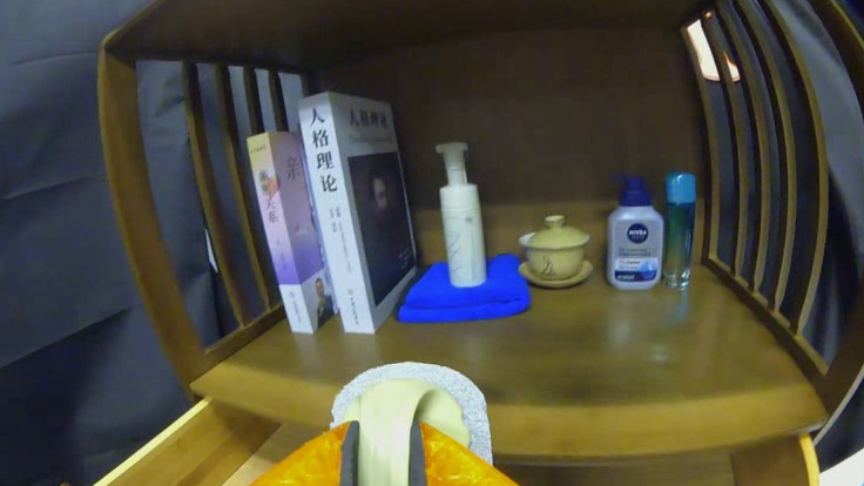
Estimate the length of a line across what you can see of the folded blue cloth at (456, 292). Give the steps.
Physical size ≈ 12.9 cm
Edges: (404, 299), (526, 283)
Size in the image = sqrt((526 - 404)^2 + (299 - 283)^2) = 123 px
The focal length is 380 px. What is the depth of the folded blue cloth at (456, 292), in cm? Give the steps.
Distance = focal length * physical size / size in the image = 380 * 12.9 / 123 = 39.9 cm
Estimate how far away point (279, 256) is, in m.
0.384
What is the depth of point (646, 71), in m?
0.338
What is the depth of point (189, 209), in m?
0.815
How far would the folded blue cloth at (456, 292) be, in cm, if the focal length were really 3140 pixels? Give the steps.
Distance = focal length * physical size / size in the image = 3140 * 12.9 / 123 = 329.3 cm
